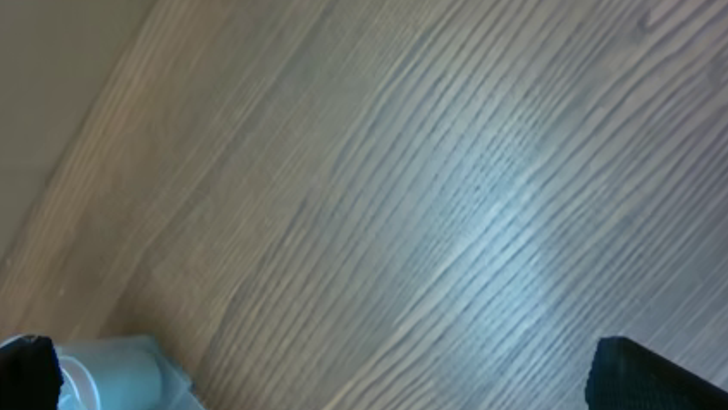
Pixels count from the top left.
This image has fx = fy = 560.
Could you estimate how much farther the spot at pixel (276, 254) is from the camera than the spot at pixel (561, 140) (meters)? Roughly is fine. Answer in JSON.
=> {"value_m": 0.08}
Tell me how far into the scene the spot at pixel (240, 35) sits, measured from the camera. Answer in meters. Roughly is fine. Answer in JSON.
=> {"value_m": 0.48}
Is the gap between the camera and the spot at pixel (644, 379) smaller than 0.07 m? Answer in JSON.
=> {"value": false}
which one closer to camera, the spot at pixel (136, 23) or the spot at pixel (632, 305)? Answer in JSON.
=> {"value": "spot at pixel (632, 305)"}
